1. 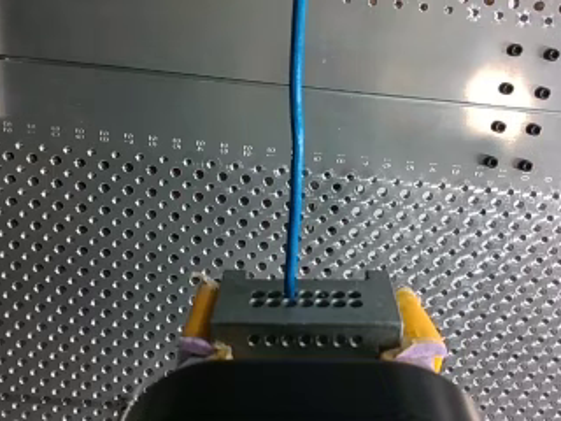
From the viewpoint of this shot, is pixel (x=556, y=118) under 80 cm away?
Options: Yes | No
Yes
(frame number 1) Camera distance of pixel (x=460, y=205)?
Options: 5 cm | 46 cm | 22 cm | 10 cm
46 cm
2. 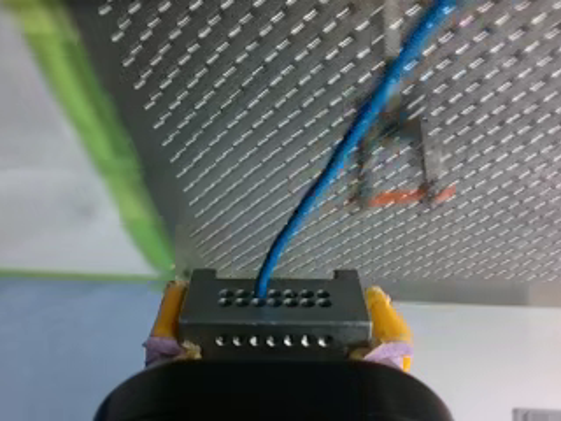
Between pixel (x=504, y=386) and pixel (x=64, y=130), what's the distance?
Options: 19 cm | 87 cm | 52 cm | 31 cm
87 cm
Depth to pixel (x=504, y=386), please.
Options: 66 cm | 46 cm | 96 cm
96 cm
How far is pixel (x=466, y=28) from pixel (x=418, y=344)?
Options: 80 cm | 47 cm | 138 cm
80 cm
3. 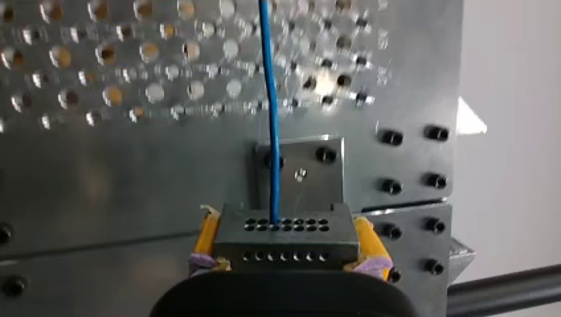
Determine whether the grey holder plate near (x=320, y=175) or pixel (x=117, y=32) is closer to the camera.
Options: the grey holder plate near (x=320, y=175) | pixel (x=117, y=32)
pixel (x=117, y=32)
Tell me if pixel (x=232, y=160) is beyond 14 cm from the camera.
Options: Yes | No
Yes
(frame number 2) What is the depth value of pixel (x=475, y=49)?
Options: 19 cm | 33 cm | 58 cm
33 cm
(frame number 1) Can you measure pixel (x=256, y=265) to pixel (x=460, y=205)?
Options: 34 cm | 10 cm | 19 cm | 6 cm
19 cm
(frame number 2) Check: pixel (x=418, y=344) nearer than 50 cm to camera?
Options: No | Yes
No
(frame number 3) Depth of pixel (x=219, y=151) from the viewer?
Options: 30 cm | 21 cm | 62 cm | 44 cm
21 cm
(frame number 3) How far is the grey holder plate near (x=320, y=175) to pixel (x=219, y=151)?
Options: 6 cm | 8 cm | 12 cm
6 cm
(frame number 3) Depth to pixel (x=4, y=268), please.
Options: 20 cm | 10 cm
20 cm
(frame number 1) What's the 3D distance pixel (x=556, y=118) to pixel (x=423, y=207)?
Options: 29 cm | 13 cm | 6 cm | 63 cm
13 cm
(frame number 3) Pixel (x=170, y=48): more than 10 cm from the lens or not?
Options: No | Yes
Yes
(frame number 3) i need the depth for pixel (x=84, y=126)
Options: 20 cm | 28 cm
20 cm
